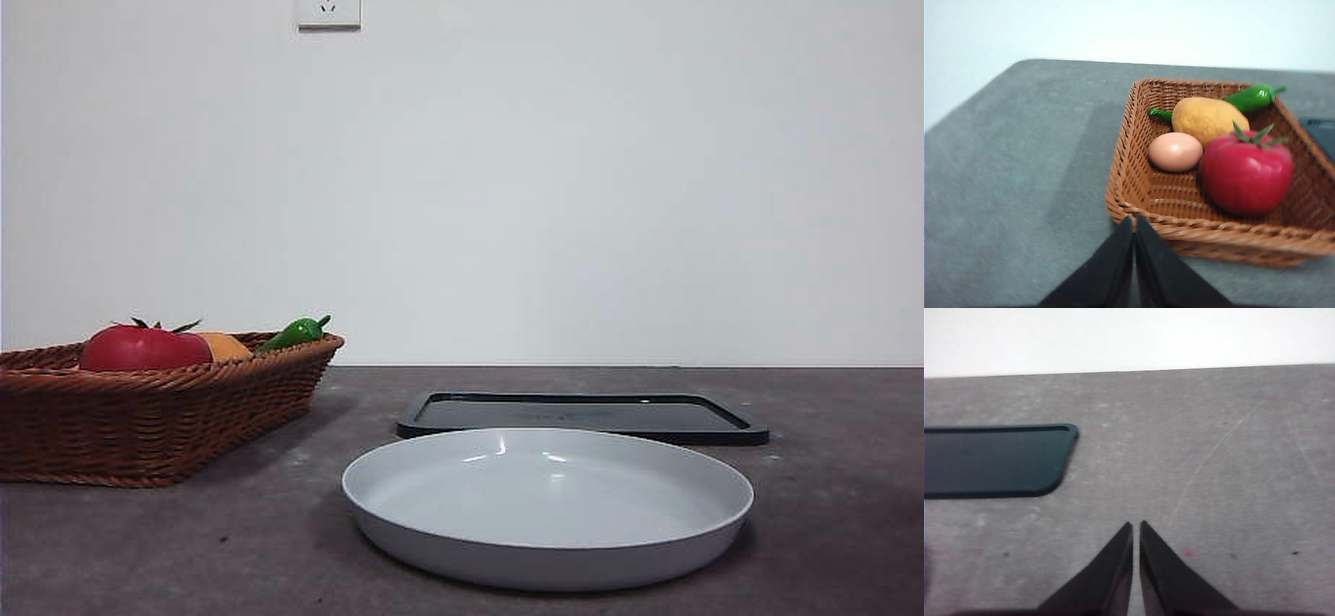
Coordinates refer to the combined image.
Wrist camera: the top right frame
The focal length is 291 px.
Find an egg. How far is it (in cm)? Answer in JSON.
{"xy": [1176, 151], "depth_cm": 30.5}
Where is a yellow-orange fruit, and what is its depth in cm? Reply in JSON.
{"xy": [1208, 118], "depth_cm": 33.0}
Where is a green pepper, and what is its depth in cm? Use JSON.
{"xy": [1252, 98], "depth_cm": 37.2}
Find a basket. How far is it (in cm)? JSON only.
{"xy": [1136, 192], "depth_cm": 26.5}
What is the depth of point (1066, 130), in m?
0.417
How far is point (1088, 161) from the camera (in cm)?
35.5
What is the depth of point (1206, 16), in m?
0.656
